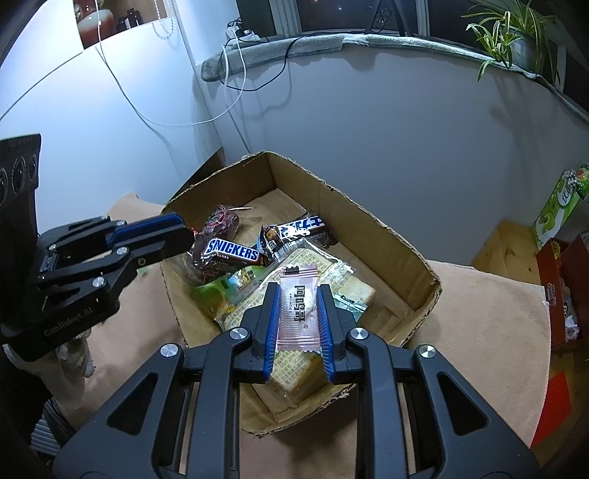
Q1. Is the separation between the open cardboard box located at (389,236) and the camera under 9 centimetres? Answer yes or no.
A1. No.

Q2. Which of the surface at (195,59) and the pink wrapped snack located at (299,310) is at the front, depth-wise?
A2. The pink wrapped snack located at (299,310).

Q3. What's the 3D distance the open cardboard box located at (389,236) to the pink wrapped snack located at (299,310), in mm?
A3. 99 millimetres.

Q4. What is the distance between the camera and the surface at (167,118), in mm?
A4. 506 millimetres.

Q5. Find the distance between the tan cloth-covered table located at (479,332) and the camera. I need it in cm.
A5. 14.8 centimetres.

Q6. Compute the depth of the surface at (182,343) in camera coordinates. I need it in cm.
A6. 19.7 centimetres.

